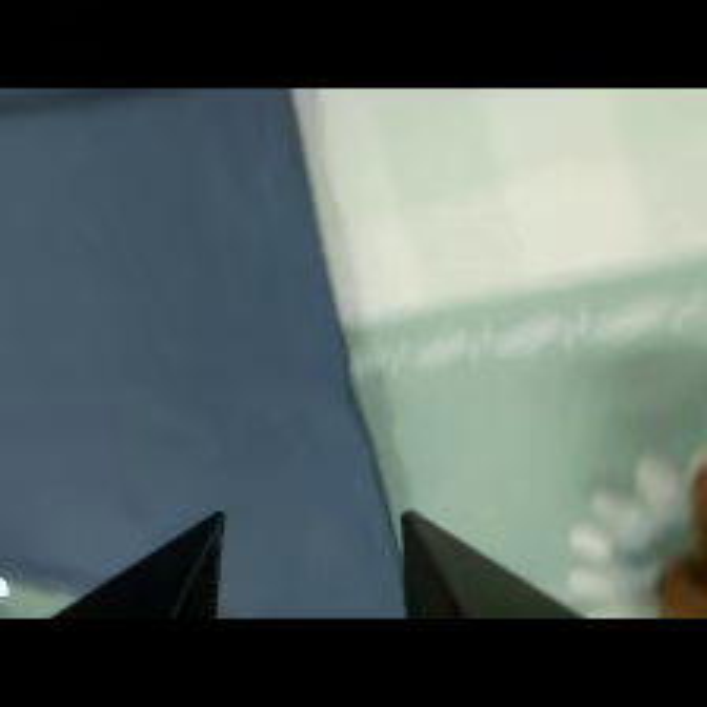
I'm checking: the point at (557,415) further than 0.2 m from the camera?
Yes
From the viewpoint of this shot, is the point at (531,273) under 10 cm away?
No
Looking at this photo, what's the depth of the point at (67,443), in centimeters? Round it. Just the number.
44
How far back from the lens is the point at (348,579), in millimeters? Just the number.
372
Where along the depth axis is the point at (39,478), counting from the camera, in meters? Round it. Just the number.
0.46
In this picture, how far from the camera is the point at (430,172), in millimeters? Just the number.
279
